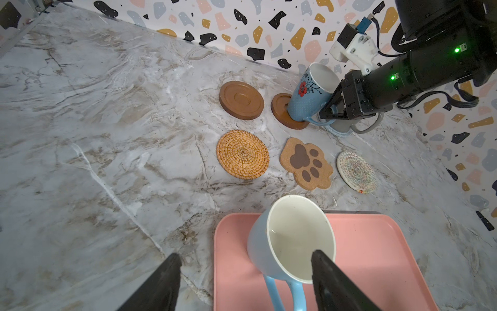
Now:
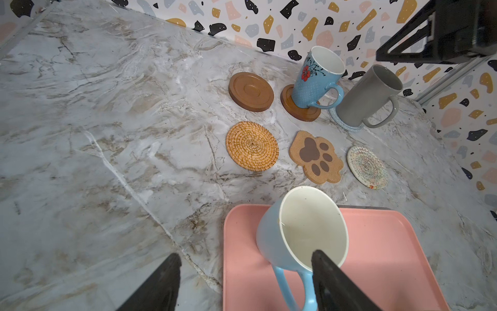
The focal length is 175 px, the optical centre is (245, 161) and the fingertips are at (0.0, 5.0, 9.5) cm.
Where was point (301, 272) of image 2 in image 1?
[289, 282]
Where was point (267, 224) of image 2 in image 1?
[257, 233]
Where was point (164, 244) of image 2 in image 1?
[153, 256]
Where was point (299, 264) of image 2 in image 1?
[287, 275]
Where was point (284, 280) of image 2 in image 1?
[275, 289]
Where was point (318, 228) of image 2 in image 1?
[307, 236]
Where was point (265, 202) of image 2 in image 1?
[256, 210]
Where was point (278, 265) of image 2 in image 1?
[268, 274]
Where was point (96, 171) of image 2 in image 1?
[83, 184]
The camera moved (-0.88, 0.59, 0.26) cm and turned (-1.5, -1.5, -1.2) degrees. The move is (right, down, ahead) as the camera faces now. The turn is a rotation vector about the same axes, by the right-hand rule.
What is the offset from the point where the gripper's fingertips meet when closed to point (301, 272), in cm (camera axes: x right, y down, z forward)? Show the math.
In image 1: (289, 282)
Lens distortion: small
Corrected for the turn = (289, 282) rotated by (1.5, 1.5, 1.2) degrees = (291, 277)
Disparity in x = 291 - 301 = -10 px
Pixels from centre = 291 - 245 = 46 px
Depth = (focal length × move right - pixels from centre × move ahead) / disparity = (175 × (-0.88) - 46 × 0.26) / (-10) = (-154 - 11.96) / (-10) = -165.96 / (-10) = 16.6 cm
Right of the camera ≈ 5.3 cm
Down from the camera ≈ 9.9 cm
Offset = (right, down, depth) - fingertips = (5.3, 9.9, 16.6) - (0.0, 5.0, 9.5) = (5.3, 4.9, 7.1) cm
Would closing now pinch that exact spot? no
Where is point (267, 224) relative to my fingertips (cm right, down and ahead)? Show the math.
In image 1: (257, 233)
Lens distortion: small
Corrected for the turn = (257, 233) rotated by (1.5, 1.5, 1.2) degrees = (260, 228)
Disparity in x = 260 - 267 = -7 px, too small to triangulate
Estimated depth ≈ 19.7 cm
Right of the camera ≈ 2.5 cm
Down from the camera ≈ 6.6 cm
Offset = (right, down, depth) - fingertips = (2.5, 6.6, 19.7) - (0.0, 5.0, 9.5) = (2.5, 1.6, 10.2) cm
Would closing now pinch that exact spot? no
